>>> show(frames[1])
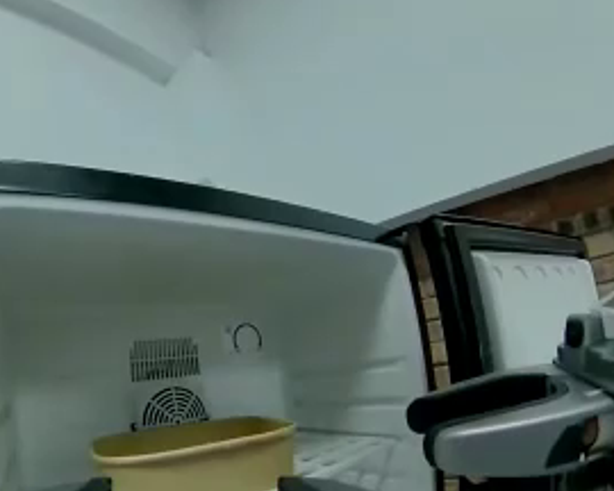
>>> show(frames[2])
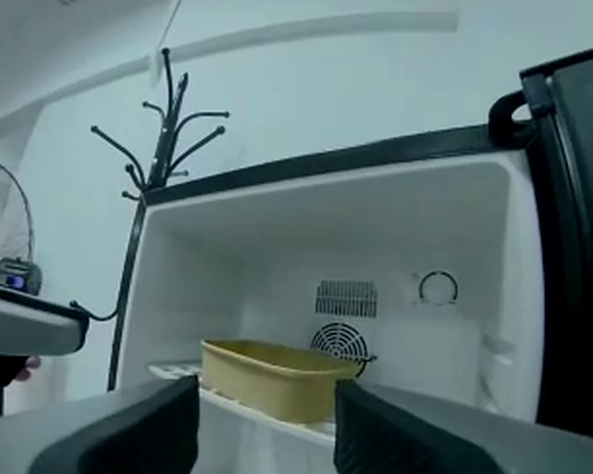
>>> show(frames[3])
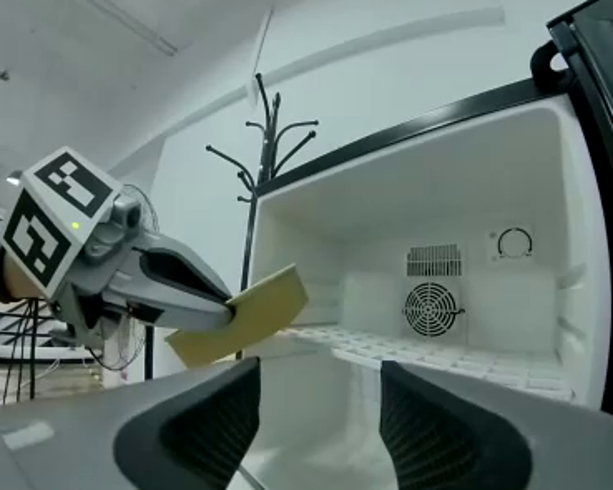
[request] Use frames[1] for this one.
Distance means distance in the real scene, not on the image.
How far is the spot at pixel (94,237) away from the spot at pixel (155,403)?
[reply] 228 mm
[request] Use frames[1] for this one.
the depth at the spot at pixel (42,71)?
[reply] 648 mm
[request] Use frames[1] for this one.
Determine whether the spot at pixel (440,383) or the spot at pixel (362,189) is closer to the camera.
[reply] the spot at pixel (440,383)
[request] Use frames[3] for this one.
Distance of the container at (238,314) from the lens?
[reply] 217 mm
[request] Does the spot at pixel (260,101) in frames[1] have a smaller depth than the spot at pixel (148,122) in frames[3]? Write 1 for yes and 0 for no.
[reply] 1
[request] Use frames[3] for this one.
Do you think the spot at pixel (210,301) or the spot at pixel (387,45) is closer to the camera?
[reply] the spot at pixel (210,301)
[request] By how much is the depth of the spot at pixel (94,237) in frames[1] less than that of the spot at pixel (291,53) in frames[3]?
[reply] 892 mm
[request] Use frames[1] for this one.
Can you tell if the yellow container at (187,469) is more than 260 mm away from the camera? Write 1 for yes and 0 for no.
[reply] 0
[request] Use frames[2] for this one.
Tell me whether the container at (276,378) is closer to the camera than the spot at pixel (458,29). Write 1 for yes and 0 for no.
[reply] 1
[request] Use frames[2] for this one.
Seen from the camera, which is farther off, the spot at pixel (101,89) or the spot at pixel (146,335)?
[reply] the spot at pixel (101,89)
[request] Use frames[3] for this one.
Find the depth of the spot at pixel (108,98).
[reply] 2621 mm
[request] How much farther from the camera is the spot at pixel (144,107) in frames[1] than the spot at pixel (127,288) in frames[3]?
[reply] 716 mm
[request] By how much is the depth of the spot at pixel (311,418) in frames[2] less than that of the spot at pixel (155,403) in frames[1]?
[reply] 95 mm
